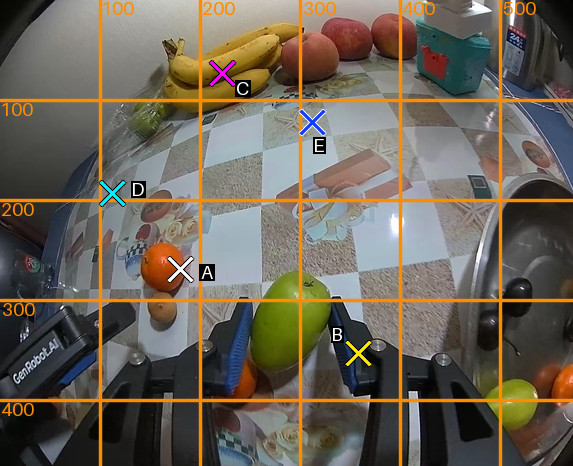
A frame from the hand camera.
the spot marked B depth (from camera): 0.070 meters
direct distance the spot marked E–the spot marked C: 0.145 meters
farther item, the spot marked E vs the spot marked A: the spot marked E
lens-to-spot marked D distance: 0.275 meters
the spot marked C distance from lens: 0.230 meters
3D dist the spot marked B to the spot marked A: 0.147 meters
